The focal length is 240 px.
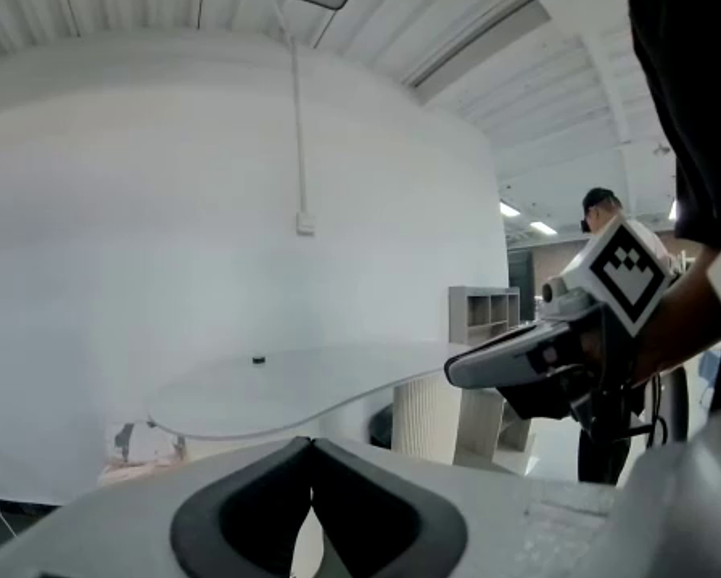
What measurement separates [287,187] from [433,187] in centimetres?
105.6

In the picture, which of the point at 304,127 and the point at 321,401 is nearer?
the point at 321,401

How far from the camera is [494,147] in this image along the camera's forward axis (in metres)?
2.553

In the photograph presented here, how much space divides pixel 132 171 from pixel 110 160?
0.128m

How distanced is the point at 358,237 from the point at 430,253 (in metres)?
0.552

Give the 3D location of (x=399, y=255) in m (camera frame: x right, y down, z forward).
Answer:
(0.228, -0.195, 1.428)

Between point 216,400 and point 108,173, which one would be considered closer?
point 216,400

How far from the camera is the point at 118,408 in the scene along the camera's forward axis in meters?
0.586

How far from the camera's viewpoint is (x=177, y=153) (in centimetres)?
80.9

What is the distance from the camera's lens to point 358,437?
118.4cm

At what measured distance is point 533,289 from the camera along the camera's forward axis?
2300mm

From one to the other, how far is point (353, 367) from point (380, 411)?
65.5 cm

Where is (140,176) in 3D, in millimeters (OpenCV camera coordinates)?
(-866, -507, 717)

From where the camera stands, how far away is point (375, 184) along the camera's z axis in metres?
1.381

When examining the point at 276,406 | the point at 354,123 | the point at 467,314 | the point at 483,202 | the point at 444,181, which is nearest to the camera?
the point at 276,406

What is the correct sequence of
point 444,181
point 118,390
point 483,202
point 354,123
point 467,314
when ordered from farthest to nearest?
1. point 483,202
2. point 444,181
3. point 467,314
4. point 354,123
5. point 118,390

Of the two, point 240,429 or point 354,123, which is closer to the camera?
point 240,429

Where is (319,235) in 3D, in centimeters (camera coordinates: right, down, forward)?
(-19.1, -25.8, 115.2)

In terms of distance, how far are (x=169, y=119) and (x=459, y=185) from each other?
1.922m

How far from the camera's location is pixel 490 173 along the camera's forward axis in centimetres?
222.9

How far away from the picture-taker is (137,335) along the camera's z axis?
0.676m

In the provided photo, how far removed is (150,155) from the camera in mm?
740

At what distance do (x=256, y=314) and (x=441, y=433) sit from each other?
915 millimetres
